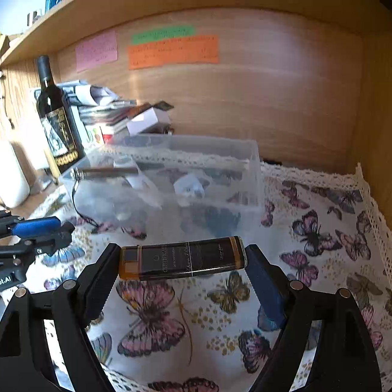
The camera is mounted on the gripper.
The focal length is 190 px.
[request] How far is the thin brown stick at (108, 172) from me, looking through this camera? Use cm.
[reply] 23.0 cm
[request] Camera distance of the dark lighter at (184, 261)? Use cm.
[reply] 10.4 cm
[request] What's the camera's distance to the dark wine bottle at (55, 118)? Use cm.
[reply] 25.3 cm
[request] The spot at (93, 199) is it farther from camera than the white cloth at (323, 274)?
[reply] Yes
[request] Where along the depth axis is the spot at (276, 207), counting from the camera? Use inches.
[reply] 10.2 in
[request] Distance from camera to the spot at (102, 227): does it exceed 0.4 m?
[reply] No
